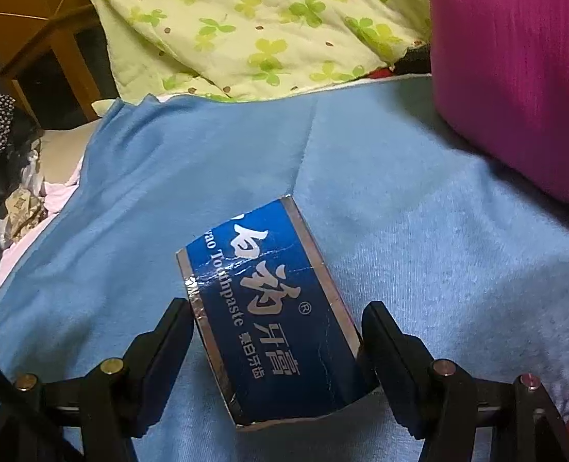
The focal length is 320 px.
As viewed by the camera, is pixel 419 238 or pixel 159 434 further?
pixel 419 238

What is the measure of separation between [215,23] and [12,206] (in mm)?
701

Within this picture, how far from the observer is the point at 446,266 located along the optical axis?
224 mm

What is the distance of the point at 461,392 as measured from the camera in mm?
64

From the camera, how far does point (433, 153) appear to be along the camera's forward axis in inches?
12.82

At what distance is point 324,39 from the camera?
0.65m

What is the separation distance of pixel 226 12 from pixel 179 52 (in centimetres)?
17.0

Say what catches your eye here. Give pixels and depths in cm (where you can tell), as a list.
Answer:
- blue toothpaste box (269, 309): 11.3 cm
- magenta pillow (552, 51)

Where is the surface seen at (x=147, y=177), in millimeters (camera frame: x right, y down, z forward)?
(-232, -89, 495)

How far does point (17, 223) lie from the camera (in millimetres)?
552

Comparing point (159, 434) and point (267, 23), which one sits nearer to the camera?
point (159, 434)

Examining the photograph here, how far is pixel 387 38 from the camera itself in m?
0.60

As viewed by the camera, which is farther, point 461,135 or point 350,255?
point 461,135

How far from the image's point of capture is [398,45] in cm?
59.5

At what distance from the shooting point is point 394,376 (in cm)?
8.2

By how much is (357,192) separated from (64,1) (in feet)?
3.61

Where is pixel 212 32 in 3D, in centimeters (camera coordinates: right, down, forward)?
(-18.0, -50.3, 67.5)

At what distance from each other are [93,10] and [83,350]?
1084 millimetres
